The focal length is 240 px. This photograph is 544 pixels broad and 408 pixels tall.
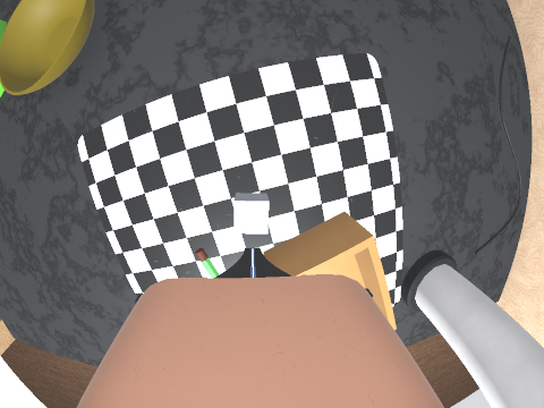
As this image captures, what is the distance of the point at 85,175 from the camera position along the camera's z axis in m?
0.203

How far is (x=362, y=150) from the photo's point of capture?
0.222 meters

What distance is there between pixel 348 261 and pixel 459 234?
0.182 meters

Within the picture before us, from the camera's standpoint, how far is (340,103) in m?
0.208

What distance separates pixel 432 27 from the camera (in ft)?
0.617

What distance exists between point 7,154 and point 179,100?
286 millimetres

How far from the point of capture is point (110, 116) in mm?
191

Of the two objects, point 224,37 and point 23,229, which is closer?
point 224,37

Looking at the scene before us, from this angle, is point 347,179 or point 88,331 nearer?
point 347,179

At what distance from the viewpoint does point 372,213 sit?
0.241 m

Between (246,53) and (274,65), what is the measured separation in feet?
0.093

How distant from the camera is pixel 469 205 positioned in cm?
25.4

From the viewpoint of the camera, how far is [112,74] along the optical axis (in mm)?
179

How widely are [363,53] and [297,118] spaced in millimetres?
101

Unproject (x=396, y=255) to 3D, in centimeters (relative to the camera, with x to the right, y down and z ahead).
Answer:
(15.1, 6.2, 25.9)

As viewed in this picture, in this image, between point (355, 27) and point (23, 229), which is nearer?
point (355, 27)

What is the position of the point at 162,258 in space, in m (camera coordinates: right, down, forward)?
(-0.118, 0.060, 0.235)
